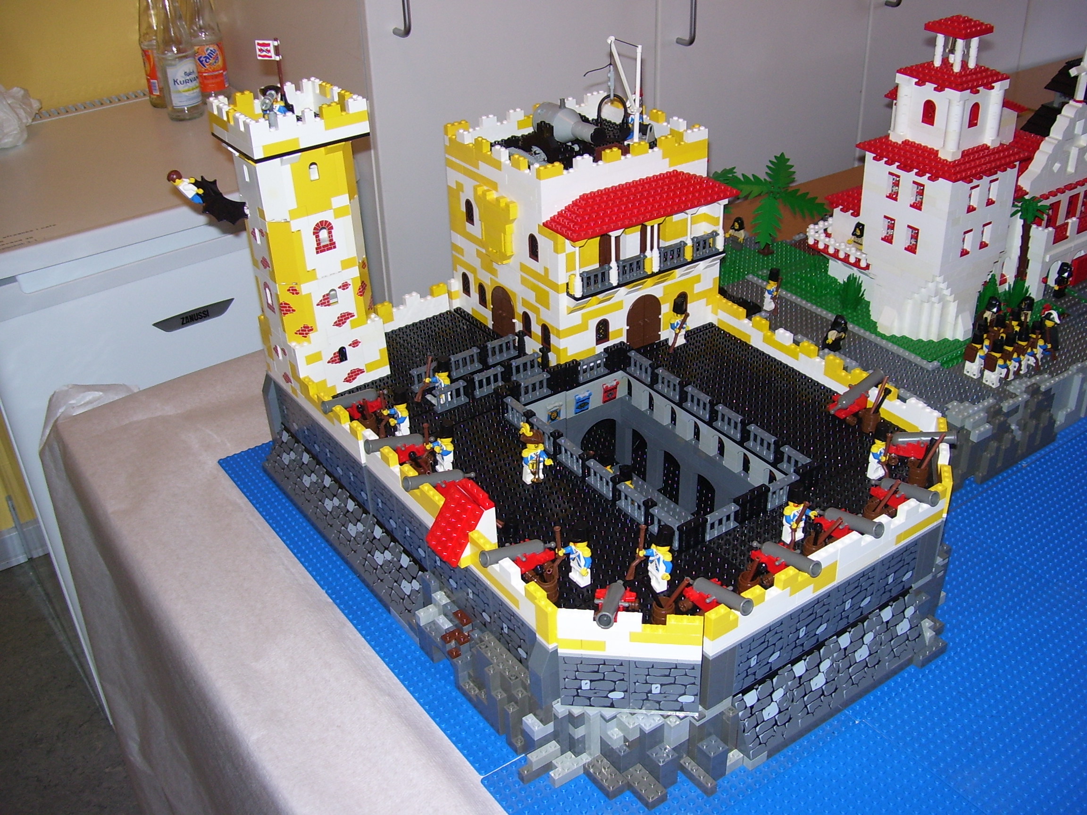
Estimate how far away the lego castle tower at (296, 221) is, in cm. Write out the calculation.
Edge pixels: (286, 85), (359, 385)
Physical span ≈ 27.5 cm
Span in the image = √((359 − 286)² + (385 − 85)²) = 309 px
Focal length ≈ 1130 px
Distance = focal length × physical span / span in the image = 1130 × 27.5 / 309 = 100.6 cm
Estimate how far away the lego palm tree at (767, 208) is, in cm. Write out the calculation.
Edge pixels: (715, 171), (768, 247)
Physical span ≈ 11.1 cm
Span in the image = √((768 − 715)² + (247 − 171)²) = 93 px
Distance = focal length × physical span / span in the image = 1130 × 11.1 / 93 = 134.9 cm
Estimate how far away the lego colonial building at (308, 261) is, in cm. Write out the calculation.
Edge pixels: (290, 82), (364, 383)
Physical span ≈ 27.7 cm
Span in the image = √((364 − 290)² + (383 − 82)²) = 310 px
Distance = focal length × physical span / span in the image = 1130 × 27.7 / 310 = 101.0 cm
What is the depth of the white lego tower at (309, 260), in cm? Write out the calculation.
Edge pixels: (288, 83), (360, 384)
Physical span ≈ 27.6 cm
Span in the image = √((360 − 288)² + (384 − 83)²) = 309 px
Distance = focal length × physical span / span in the image = 1130 × 27.6 / 309 = 100.9 cm
